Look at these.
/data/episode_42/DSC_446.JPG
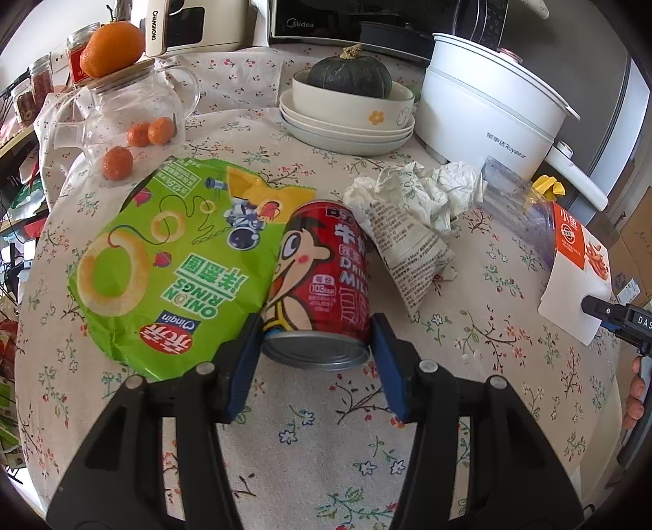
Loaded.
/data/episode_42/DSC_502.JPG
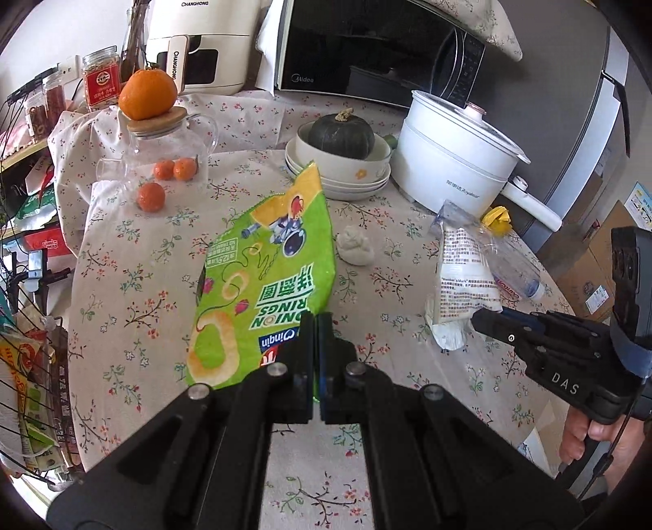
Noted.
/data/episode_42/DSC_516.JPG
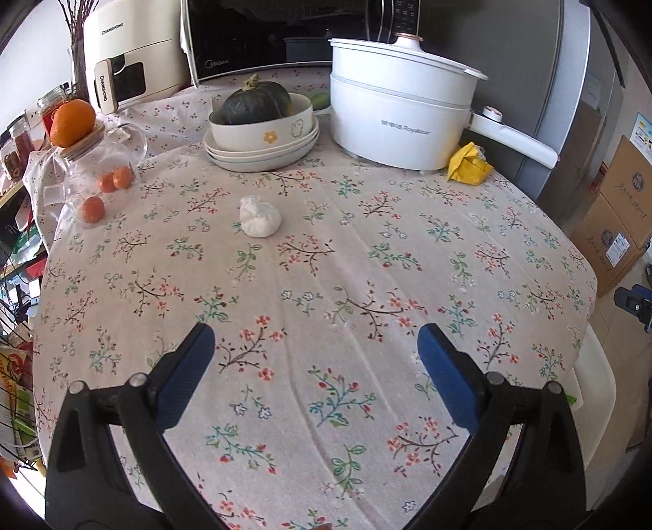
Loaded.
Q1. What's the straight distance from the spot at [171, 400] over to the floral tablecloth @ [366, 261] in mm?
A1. The distance of the spot at [171, 400] from the floral tablecloth @ [366, 261] is about 200 millimeters.

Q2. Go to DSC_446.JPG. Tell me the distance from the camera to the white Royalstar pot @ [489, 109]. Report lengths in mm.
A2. From the lens, the white Royalstar pot @ [489, 109] is about 200 millimeters away.

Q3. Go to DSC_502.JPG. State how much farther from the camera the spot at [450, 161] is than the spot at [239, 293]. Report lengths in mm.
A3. The distance from the camera to the spot at [450, 161] minus the distance to the spot at [239, 293] comes out to 153 millimeters.

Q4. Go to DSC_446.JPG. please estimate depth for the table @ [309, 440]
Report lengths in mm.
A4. The table @ [309, 440] sits 105 millimeters from the camera.

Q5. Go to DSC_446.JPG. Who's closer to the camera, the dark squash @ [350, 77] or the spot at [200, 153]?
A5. Comparing the dark squash @ [350, 77] with the spot at [200, 153], the nearer to the camera is the dark squash @ [350, 77].

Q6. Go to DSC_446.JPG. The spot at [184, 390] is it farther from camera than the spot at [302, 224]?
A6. No.

